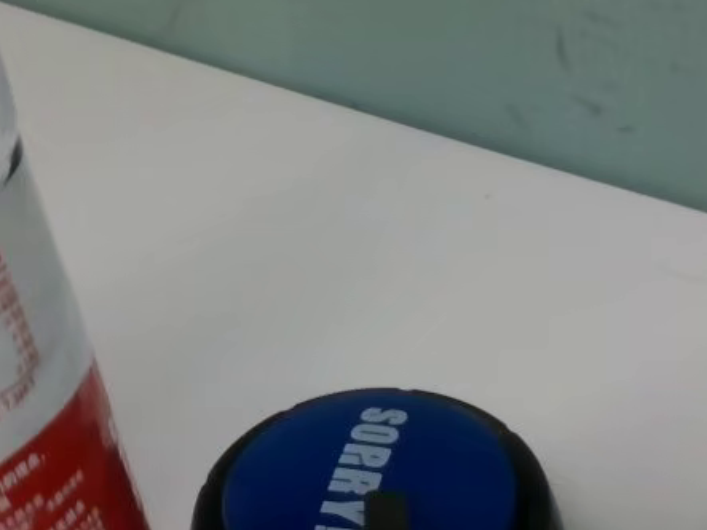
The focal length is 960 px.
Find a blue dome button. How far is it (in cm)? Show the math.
Location: (300, 481)
Edges: (224, 495), (516, 498)
Size in pixels = √((516 − 224)² + (498 − 495)²) = 292 px
Real size ≈ 6.3 cm
Depth = focal length × real size ÷ size in pixels = 960 × 6.3 ÷ 292 = 20.7 cm
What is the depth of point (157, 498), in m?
0.27
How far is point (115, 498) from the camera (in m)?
0.17
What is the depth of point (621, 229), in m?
0.35
